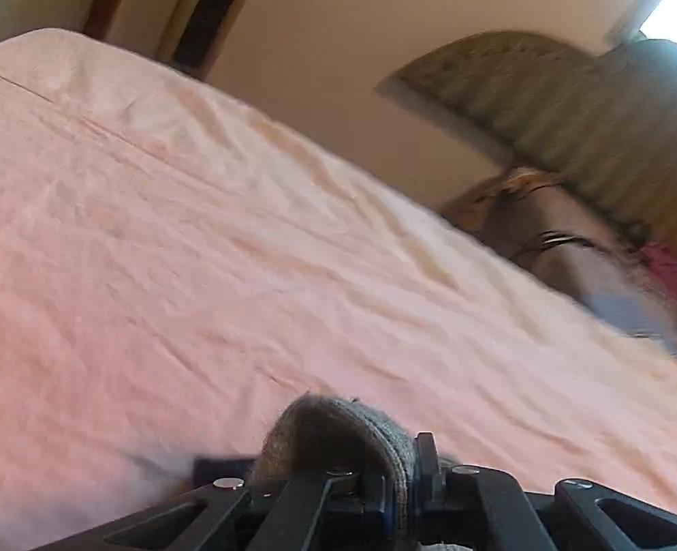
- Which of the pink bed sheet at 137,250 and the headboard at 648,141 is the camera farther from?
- The headboard is further away.
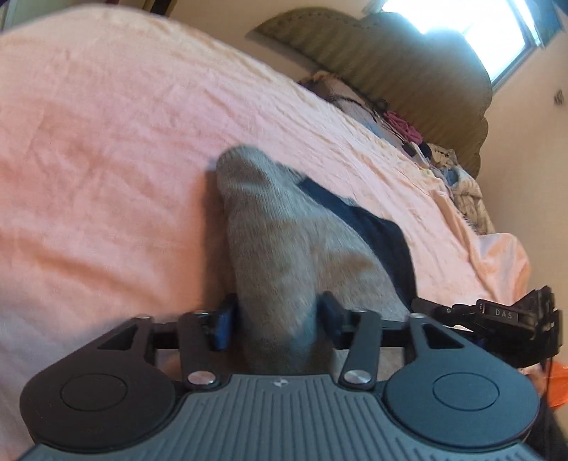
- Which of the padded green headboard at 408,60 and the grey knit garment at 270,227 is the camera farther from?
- The padded green headboard is further away.
